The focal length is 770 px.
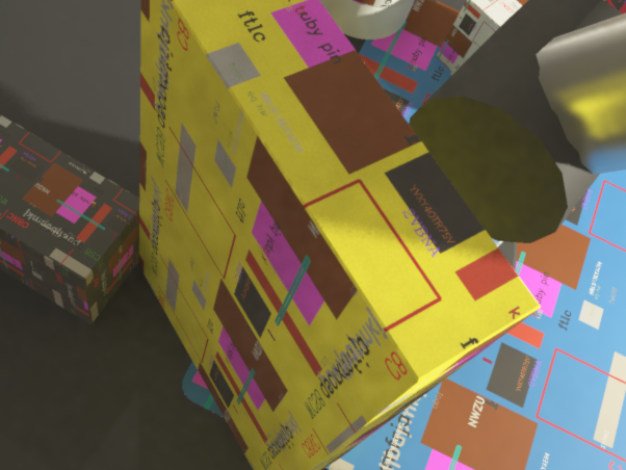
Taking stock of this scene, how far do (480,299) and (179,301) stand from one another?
0.872ft

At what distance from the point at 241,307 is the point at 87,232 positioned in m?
0.15

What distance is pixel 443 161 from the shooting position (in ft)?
1.39

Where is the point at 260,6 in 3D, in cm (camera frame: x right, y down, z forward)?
(-2.0, -8.5, 28.7)

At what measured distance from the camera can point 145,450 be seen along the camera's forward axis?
0.49 meters

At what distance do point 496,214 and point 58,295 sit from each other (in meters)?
0.28

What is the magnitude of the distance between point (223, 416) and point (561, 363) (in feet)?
0.84

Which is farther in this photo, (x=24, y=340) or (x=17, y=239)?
(x=24, y=340)

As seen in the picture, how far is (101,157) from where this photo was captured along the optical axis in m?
0.58

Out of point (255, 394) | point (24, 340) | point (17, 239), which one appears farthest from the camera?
point (24, 340)

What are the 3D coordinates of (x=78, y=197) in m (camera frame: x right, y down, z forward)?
(-0.144, -0.023, 0.474)

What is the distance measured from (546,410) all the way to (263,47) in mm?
389

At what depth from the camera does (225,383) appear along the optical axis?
465 millimetres

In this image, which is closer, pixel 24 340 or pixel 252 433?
pixel 252 433

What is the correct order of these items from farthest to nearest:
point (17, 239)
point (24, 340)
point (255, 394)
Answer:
1. point (24, 340)
2. point (17, 239)
3. point (255, 394)

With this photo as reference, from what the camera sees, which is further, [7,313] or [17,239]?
[7,313]

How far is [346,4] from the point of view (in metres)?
0.65

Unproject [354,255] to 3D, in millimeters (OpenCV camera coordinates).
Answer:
(13, 7, 250)

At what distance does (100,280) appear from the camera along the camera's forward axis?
0.48 m

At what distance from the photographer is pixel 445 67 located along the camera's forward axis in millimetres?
682

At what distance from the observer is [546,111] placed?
0.37 metres

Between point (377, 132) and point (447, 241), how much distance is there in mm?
46

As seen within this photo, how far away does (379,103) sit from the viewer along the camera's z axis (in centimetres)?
27.9
